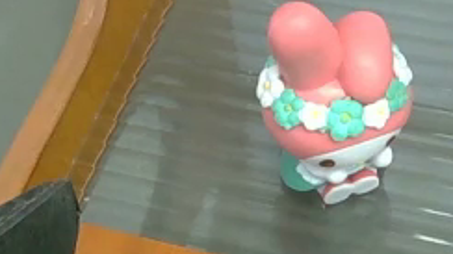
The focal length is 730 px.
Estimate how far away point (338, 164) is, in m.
0.211
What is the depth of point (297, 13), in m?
0.171
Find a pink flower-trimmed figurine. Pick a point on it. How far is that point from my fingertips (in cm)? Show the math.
Where the fingertips would meet: at (279, 198), depth ≈ 14.9 cm
Pink flower-trimmed figurine: at (333, 86), depth ≈ 19.5 cm
Forward = object depth − fingertip depth = 19.5 − 14.9 = 4.6 cm
Right of the fingertips ≈ 1.5 cm
Down from the fingertips ≈ -2.4 cm
Total distance = √(forward² + right² + down²) = √(4.6² + 1.5² + (-2.4)²) = 5.4 cm
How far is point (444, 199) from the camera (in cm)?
24.2
